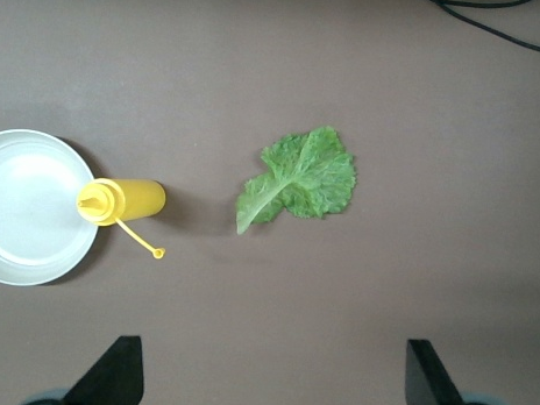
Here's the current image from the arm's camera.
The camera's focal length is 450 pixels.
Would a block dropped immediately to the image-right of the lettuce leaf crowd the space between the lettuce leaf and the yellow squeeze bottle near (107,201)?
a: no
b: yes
a

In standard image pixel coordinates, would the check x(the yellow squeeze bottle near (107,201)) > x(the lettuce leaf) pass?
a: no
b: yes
a

